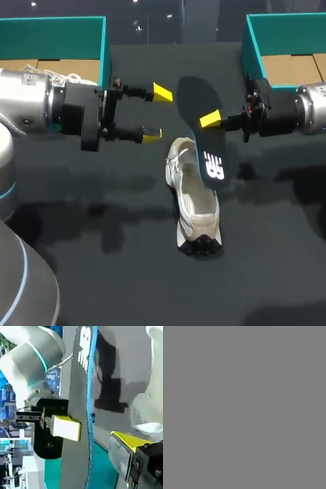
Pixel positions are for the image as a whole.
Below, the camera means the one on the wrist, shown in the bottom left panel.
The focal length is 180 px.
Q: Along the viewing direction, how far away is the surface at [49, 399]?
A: 293mm.
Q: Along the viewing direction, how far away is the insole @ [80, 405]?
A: 196mm.
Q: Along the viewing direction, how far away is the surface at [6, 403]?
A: 5210mm.
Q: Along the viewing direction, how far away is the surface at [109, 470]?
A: 487mm.
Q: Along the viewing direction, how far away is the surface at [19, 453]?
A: 5557mm.
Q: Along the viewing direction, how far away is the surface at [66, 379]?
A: 918mm.
